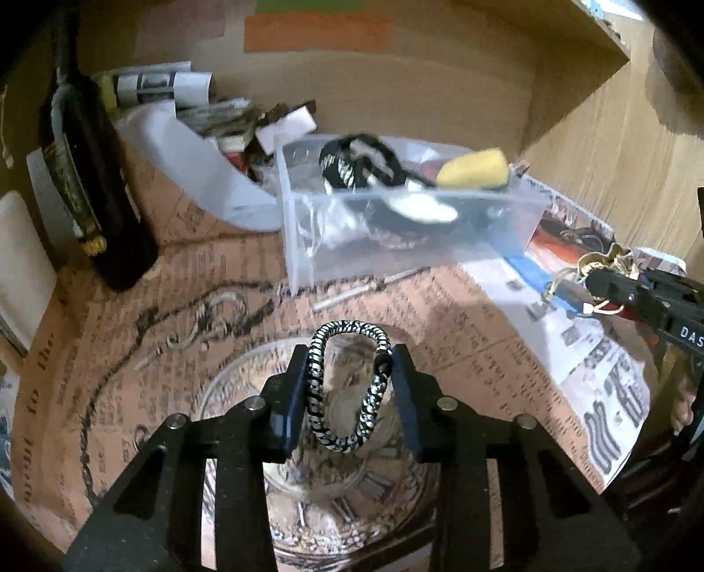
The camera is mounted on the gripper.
Question: Guess how far pixel (500, 152) is from the lens.
Answer: The depth is 19.0 centimeters.

Question: pixel (159, 282) or pixel (578, 255) nearer to camera
Answer: Pixel (159, 282) is closest.

Question: hey which is further back, pixel (540, 165) or pixel (277, 82)
Answer: The farther one is pixel (540, 165).

